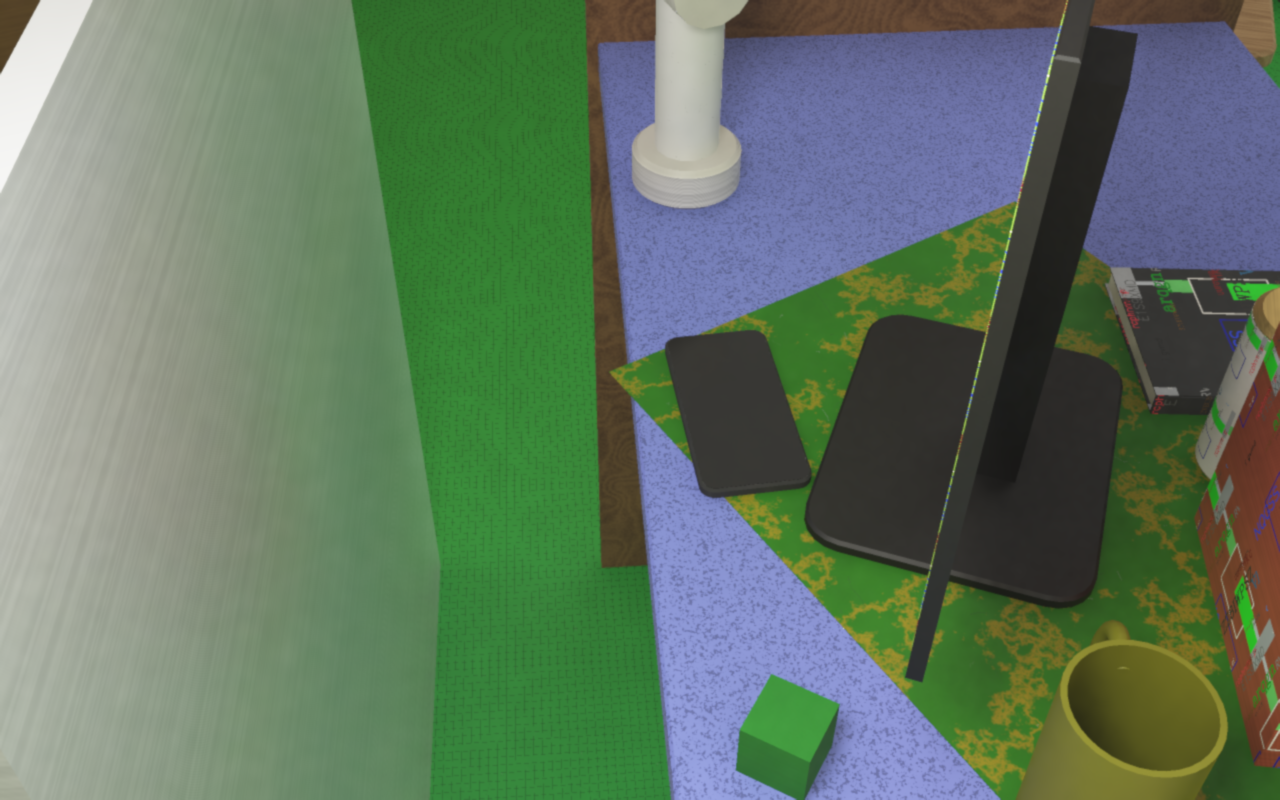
Depth check: which is nearer the camera, the monitor at [931, 379] or the point at [432, 243]?
monitor at [931, 379]
Depth check: which is nearer the camera, the mug at [1128, 723] or the phone at [736, 414]?
mug
Depth check: which is nearer the camera, the point at [1133, 336] or the cube at [786, 737]?
cube at [786, 737]
Depth check: which is nearer the camera, the point at [329, 311] or the point at [729, 450]?
point at [729, 450]
Depth check: which is nearer the camera, the point at [1067, 143] or the point at [530, 39]?
point at [1067, 143]
What's the z-distance of the point at [1246, 501] from the camera in inches? Round it. Just the number.
28
Kindly provide the distance between the phone at [736, 414] and the monitor at [931, 379]. (in inches) Round it. Just the number.
5
